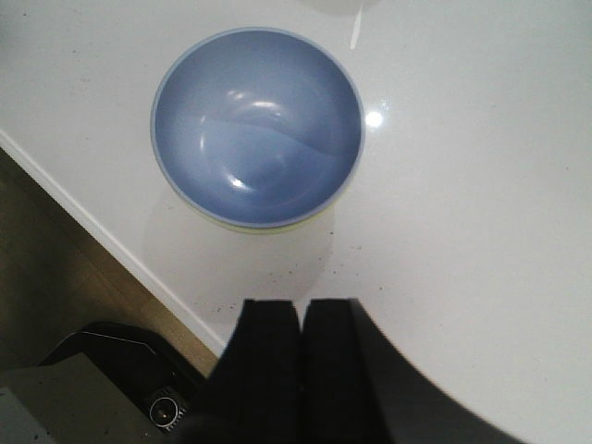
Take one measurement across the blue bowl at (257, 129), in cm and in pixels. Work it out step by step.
True size ≈ 13.4 cm
Opposite edges: (151, 128), (362, 128)
Apparent size = 362 - 151 = 211 px
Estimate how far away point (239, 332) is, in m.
0.097
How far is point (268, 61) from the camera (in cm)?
31.8
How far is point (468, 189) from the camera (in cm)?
35.3
